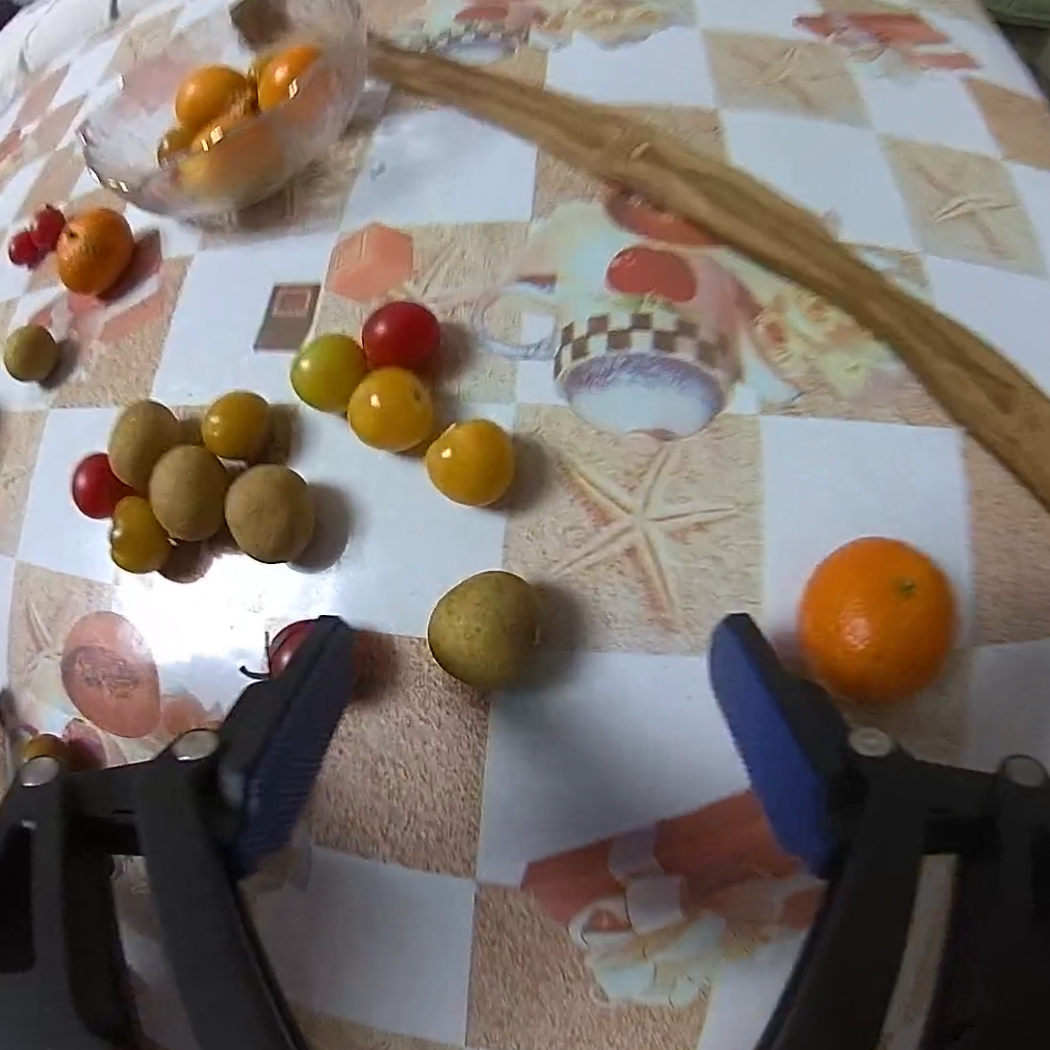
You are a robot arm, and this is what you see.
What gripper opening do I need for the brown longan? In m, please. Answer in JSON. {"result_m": 0.024}
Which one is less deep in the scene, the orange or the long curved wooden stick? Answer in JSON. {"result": "orange"}
